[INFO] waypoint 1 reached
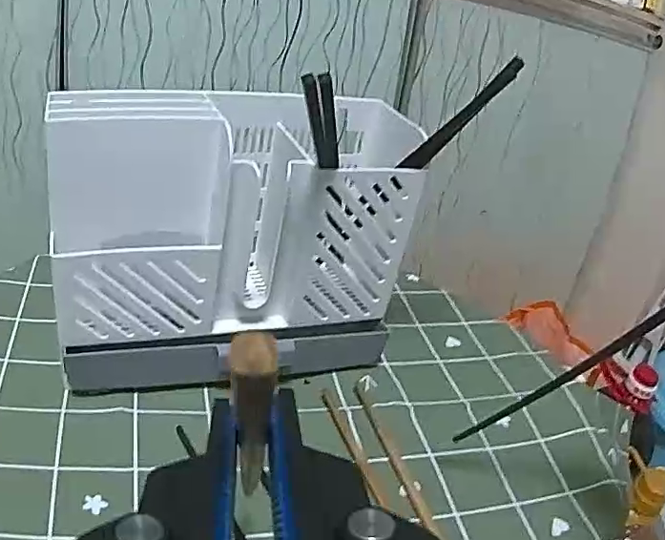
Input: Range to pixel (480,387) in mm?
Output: approximately 460 millimeters
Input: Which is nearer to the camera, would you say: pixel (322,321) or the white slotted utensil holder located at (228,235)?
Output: the white slotted utensil holder located at (228,235)
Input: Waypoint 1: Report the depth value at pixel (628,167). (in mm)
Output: approximately 918 millimeters
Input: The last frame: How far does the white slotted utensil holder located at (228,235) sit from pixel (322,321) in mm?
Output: approximately 105 millimeters
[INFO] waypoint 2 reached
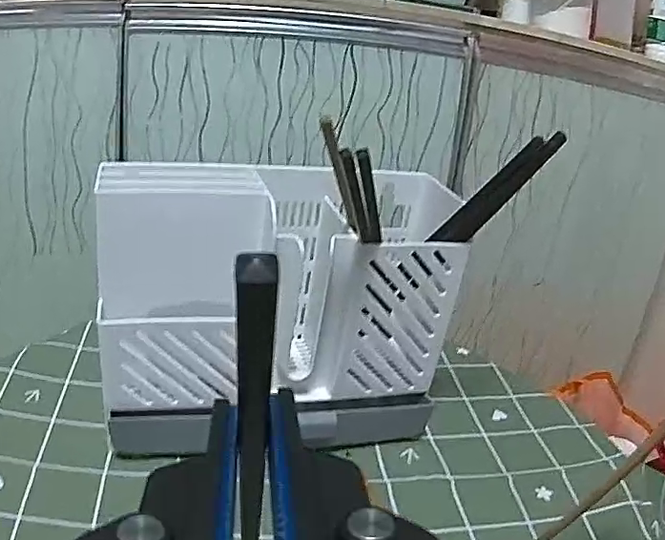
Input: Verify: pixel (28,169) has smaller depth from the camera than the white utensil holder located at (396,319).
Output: no
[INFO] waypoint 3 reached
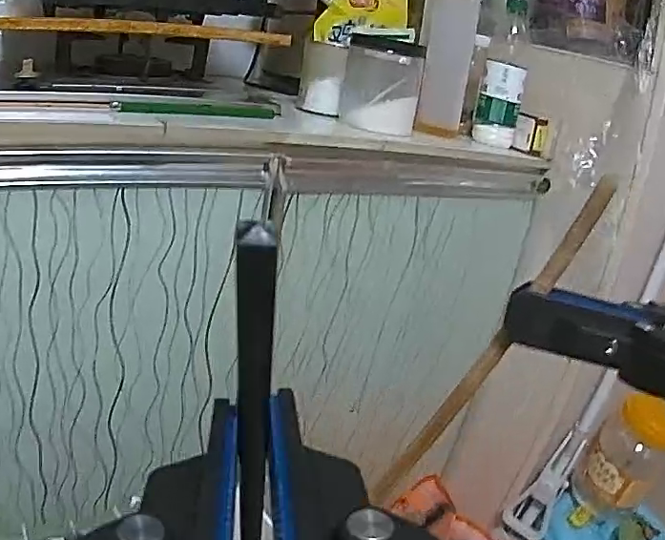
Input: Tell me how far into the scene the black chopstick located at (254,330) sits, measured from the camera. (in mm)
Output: approximately 97 millimeters
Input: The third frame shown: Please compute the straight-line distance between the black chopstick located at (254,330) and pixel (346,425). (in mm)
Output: approximately 760 millimeters
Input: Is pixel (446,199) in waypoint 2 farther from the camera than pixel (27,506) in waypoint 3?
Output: no
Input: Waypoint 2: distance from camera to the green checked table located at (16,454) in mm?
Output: approximately 347 millimeters
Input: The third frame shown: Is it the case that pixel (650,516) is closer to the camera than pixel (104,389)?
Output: no
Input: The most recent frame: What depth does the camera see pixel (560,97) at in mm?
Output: approximately 797 millimeters
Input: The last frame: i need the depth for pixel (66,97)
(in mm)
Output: approximately 553 millimeters
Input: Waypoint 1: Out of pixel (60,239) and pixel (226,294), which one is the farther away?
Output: pixel (226,294)
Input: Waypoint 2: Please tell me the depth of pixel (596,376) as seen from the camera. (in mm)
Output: approximately 902 millimeters
